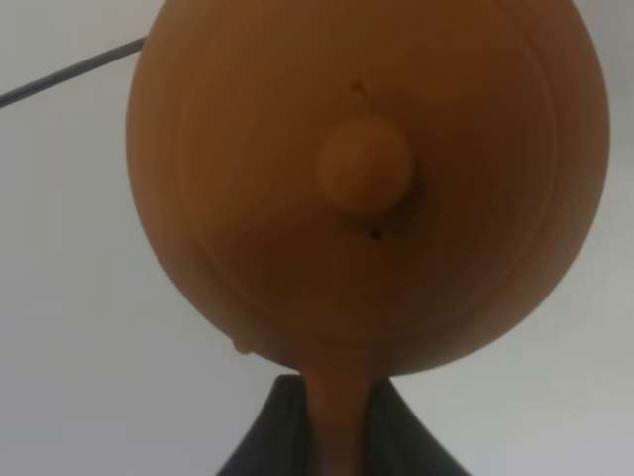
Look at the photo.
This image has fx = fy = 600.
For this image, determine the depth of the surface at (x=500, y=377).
The depth is 0.286 m.

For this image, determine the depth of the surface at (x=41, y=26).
The depth is 0.230 m.

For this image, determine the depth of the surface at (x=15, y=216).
The depth is 0.269 m.

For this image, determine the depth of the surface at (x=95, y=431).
The depth is 0.317 m.

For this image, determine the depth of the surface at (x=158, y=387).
The depth is 0.302 m.

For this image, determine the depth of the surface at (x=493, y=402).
The depth is 0.293 m.

